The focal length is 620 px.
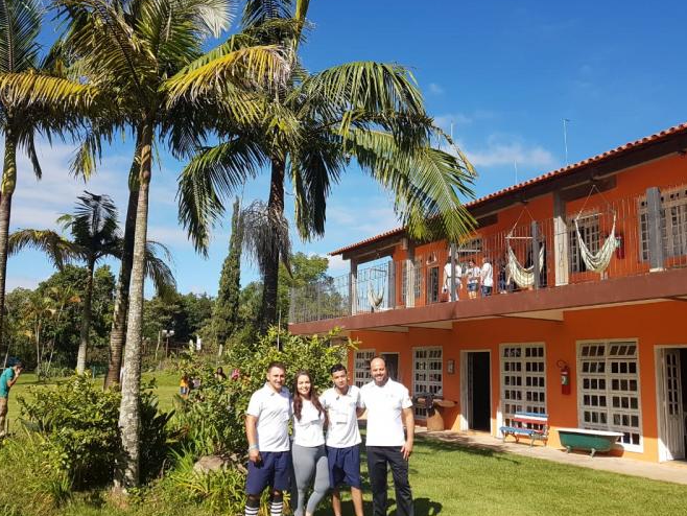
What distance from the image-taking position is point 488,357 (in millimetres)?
15830

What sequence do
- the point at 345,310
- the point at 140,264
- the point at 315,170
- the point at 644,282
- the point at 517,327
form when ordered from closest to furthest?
the point at 140,264, the point at 644,282, the point at 315,170, the point at 517,327, the point at 345,310

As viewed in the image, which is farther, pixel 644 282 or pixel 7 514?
pixel 644 282

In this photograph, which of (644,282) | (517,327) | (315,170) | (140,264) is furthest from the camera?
(517,327)

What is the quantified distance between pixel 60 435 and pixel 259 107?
4452 mm

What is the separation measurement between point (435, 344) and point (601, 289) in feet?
24.3

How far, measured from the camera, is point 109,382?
33.5 ft

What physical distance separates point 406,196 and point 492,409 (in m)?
6.82

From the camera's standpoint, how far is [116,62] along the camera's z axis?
278 inches

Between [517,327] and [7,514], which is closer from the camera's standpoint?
[7,514]

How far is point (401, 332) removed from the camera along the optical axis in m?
18.0

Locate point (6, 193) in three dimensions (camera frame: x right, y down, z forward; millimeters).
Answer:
(-5036, -960, 9085)

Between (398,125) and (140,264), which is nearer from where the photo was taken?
(140,264)

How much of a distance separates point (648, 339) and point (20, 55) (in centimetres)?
1125

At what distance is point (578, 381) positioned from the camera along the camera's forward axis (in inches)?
481

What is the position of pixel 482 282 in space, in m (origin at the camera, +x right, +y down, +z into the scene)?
(2.88, 0.51, 12.90)

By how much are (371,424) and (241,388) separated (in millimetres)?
1694

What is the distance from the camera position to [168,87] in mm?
7176

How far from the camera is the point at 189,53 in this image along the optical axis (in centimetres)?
814

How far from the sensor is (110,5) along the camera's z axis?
6.80 m

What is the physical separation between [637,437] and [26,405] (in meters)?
9.78

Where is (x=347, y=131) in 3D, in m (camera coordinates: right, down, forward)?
(0.05, -1.98, 9.61)

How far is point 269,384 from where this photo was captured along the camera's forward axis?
5.69 m
